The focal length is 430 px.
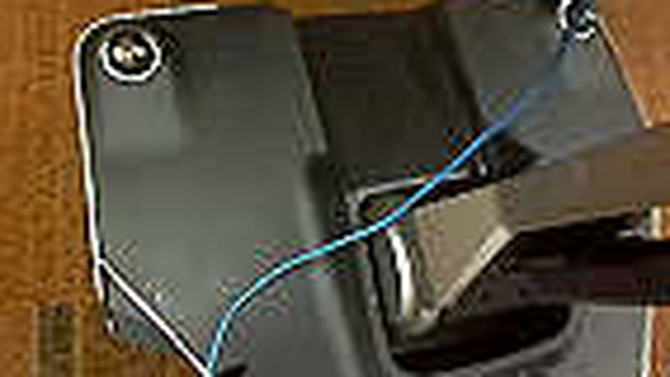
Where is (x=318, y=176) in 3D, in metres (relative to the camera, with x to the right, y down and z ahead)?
(-0.017, -0.011, 0.420)

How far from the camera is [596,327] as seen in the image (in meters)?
0.45

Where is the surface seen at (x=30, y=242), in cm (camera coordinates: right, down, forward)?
(-44.6, 8.0, 60.1)

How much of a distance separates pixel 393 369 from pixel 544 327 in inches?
6.78

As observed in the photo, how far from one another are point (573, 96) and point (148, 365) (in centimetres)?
68.2

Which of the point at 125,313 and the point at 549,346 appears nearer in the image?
the point at 125,313

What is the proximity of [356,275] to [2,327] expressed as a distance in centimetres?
54.1

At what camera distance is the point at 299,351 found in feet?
1.22

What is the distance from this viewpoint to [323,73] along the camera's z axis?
1.592ft

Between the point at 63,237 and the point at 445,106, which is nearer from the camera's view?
the point at 445,106

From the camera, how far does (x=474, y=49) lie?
521mm

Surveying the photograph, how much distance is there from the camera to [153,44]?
16.12 inches

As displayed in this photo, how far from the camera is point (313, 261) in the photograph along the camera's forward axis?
1.291ft

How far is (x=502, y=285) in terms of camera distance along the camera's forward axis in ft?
0.94

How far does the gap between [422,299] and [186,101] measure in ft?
0.93

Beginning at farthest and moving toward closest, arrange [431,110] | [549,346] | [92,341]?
[92,341]
[431,110]
[549,346]

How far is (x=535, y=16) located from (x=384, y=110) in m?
0.23

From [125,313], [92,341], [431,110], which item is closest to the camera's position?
[125,313]

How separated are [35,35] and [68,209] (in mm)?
280

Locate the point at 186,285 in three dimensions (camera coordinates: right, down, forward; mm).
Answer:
(-134, 87, 377)

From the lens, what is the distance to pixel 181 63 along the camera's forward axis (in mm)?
417

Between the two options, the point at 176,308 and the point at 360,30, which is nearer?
the point at 176,308

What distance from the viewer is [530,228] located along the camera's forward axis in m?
0.26
